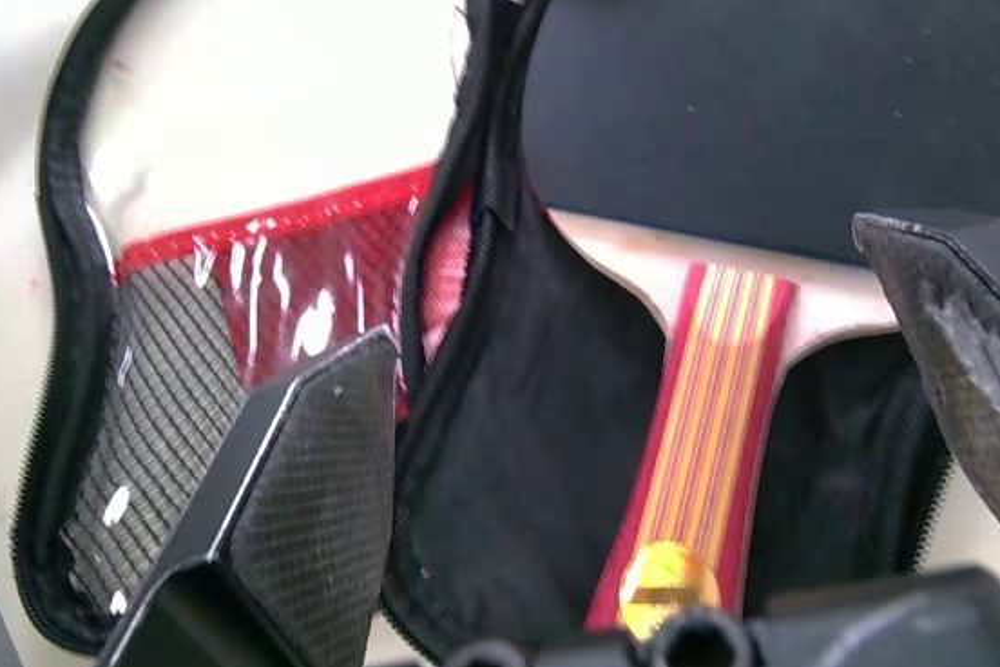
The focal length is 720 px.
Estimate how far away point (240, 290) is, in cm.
21.1
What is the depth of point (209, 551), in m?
0.061
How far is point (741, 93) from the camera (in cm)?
20.3
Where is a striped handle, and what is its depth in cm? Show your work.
Position in the image: (680, 550)
Endpoints: (648, 443), (756, 474)
Apparent size = √((756 − 648)² + (474 − 443)²) = 112 px
True size ≈ 2.5 cm
Distance = focal length × true size ÷ apparent size = 720 × 2.5 ÷ 112 = 16.1 cm
